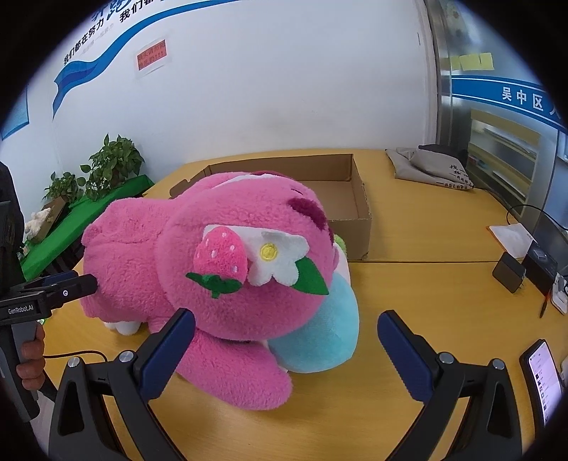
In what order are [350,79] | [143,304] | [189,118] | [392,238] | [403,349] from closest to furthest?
[403,349]
[143,304]
[392,238]
[350,79]
[189,118]

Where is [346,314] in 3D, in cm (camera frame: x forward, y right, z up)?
(17.3, 5.1, -5.7)

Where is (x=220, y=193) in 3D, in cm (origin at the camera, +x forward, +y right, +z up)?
(13.2, -4.1, 3.3)

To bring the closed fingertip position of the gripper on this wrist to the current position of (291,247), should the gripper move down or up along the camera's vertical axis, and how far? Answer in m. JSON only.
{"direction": "up", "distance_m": 0.036}

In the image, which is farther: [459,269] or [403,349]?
[459,269]

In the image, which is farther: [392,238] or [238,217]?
[392,238]

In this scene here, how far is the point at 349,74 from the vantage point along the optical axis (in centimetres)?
71.7

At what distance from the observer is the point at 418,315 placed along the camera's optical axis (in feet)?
0.825

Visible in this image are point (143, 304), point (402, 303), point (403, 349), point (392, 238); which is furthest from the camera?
point (392, 238)

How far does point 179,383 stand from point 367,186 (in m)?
0.629

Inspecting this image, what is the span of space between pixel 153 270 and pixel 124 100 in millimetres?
1495

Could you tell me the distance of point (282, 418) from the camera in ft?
0.579

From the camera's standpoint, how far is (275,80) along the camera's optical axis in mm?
791

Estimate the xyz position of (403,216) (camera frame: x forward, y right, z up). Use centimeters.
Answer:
(44.4, 26.8, 6.8)

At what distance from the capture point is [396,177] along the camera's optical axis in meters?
0.615

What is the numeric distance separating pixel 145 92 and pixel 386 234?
4.633 feet

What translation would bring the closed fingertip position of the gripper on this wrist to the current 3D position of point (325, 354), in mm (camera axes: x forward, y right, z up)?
(34, 32, -53)

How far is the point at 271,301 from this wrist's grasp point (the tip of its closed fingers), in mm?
12

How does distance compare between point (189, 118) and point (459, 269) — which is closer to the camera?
point (459, 269)

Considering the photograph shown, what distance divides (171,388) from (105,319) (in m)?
0.120

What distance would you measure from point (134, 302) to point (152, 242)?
54 millimetres

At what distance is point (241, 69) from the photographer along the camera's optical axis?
0.766 meters

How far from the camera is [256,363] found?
6.17 inches

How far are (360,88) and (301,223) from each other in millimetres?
995

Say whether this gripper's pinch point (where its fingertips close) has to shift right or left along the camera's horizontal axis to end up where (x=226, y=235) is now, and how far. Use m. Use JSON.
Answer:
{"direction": "left", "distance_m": 0.026}

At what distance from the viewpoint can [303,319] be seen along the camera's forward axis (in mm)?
136

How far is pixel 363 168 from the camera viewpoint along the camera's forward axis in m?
0.709
